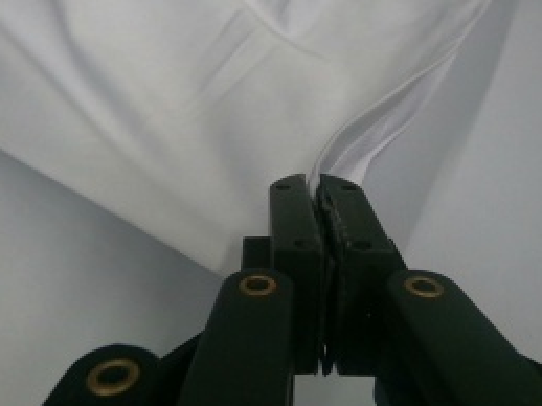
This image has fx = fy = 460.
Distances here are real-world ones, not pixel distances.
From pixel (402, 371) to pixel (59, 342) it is 0.123 m.
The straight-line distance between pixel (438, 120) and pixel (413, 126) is 0.010 m.
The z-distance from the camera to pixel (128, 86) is 0.171 m.
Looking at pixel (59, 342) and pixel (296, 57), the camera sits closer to pixel (59, 342).
